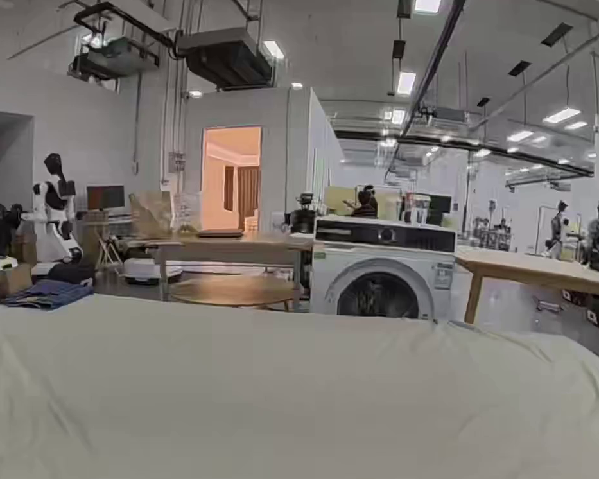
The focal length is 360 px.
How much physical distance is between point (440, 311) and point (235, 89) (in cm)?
608.2

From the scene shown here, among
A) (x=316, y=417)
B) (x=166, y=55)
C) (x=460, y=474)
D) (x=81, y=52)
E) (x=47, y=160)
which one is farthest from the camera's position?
(x=166, y=55)

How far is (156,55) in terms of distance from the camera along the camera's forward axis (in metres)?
5.603

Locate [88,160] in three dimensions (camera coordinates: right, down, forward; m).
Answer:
(-3.249, -1.403, 5.137)

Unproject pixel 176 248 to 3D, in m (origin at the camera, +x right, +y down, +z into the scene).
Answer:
(-0.591, 0.028, 1.707)

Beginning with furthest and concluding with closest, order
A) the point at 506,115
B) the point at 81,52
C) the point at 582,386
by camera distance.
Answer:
1. the point at 506,115
2. the point at 81,52
3. the point at 582,386

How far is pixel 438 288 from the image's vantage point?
141.0 centimetres

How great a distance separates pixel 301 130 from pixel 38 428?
6.382m

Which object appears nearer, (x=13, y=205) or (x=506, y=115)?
(x=13, y=205)

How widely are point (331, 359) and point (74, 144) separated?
18.666 feet

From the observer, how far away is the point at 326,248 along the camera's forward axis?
4.828ft

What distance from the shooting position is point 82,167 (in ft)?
16.471

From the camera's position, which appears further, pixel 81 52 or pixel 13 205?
pixel 81 52

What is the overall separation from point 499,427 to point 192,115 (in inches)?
274.35

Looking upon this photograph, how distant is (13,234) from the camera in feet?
12.449

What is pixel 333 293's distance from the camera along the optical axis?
1492 millimetres

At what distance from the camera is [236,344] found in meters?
0.786

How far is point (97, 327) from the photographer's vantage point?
85.3 centimetres

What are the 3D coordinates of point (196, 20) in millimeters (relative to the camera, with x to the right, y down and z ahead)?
(-1797, -4153, 5961)

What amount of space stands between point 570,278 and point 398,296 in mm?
761

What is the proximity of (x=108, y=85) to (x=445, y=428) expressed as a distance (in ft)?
23.448

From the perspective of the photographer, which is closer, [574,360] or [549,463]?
[549,463]

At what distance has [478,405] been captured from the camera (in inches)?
20.92
